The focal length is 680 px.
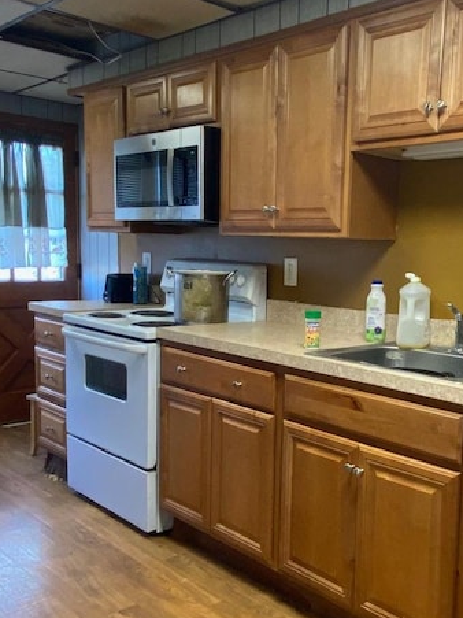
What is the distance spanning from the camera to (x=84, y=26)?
357 centimetres

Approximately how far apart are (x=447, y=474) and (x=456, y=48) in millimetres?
1323

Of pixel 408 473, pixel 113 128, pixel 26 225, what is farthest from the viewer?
pixel 26 225

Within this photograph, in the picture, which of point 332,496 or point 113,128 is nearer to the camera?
point 332,496

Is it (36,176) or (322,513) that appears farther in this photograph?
(36,176)

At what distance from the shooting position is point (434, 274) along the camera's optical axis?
2.53 metres

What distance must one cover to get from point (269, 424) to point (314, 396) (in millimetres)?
264

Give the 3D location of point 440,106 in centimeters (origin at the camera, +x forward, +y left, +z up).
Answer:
(216, -67, 65)

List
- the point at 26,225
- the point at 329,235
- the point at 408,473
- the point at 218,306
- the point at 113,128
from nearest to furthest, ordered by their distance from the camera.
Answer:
the point at 408,473 → the point at 329,235 → the point at 218,306 → the point at 113,128 → the point at 26,225

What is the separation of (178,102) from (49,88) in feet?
5.73

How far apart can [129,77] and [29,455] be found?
2.27 metres

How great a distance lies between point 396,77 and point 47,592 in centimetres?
222

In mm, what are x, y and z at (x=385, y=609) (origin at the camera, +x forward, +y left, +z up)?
(1982, -467, -912)

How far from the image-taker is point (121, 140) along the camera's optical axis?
3600mm

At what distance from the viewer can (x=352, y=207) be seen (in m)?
2.54

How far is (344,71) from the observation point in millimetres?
2503

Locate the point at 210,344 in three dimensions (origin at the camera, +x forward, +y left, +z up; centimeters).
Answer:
(264, 8, -14)

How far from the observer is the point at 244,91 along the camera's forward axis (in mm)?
2968

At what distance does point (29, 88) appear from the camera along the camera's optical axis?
4.76 m

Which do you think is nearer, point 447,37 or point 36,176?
point 447,37

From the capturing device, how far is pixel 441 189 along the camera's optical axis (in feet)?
8.23

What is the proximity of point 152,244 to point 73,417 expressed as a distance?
3.96 feet

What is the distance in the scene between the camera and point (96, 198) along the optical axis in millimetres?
3978
